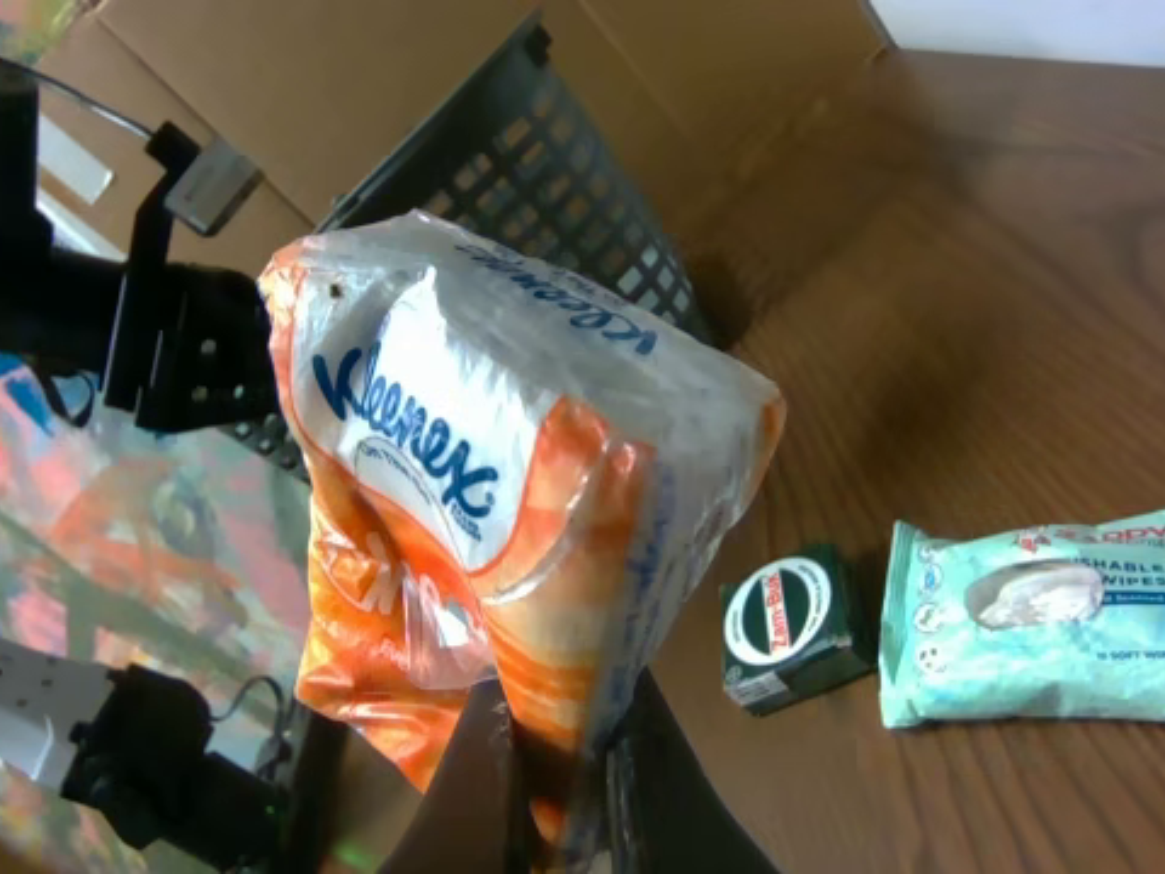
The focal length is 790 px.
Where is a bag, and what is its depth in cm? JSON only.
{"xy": [537, 438], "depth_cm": 7.8}
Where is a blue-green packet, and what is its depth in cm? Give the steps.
Pixel: (1110, 620)
Endpoints: (1100, 718), (1101, 524)
Span in the image = sqrt((1101 - 1100)^2 + (718 - 524)^2) = 194 px
Actual span ≈ 6.5 cm
Depth = focal length * actual span / span in the image = 790 * 6.5 / 194 = 26.5 cm
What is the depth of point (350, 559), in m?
0.101
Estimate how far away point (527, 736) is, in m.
0.080
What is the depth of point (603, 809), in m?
0.082
